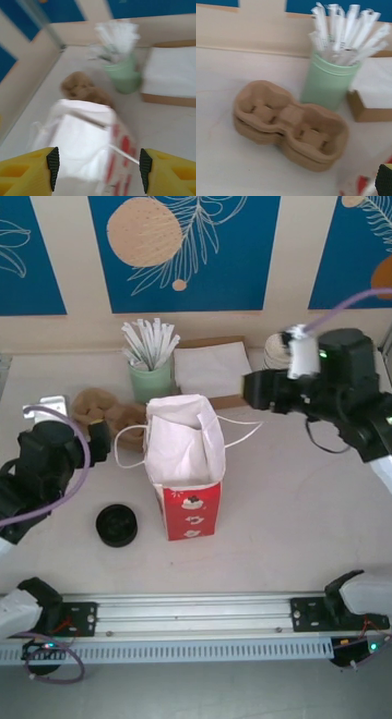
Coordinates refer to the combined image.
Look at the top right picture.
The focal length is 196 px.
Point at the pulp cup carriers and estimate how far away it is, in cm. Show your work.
Pixel: (290, 127)
Edges: (235, 98), (342, 152)
Span in pixels = √((342 - 235)² + (152 - 98)²) = 120 px
Real span ≈ 21.1 cm
Depth = focal length × real span / span in pixels = 196 × 21.1 / 120 = 34.5 cm
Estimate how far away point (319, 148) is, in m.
0.36
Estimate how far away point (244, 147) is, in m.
0.41
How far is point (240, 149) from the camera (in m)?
0.41
